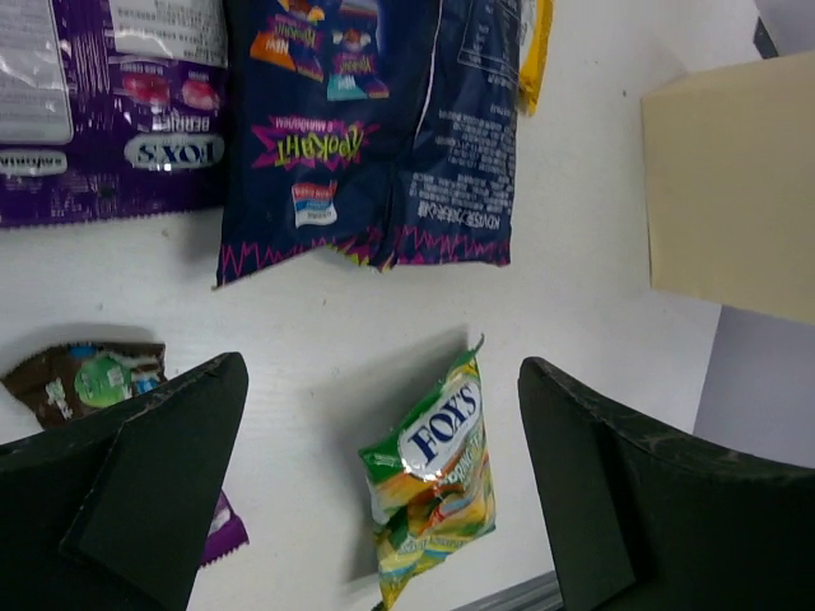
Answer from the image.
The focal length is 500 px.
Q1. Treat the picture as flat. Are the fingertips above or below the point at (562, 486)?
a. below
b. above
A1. b

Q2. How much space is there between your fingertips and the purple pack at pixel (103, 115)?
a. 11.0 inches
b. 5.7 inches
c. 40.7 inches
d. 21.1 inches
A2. b

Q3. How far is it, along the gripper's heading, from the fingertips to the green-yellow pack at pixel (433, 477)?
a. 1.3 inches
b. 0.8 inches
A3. a

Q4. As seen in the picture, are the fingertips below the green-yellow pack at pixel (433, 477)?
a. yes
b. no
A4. b

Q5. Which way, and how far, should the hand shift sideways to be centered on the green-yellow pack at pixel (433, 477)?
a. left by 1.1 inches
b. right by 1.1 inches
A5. b

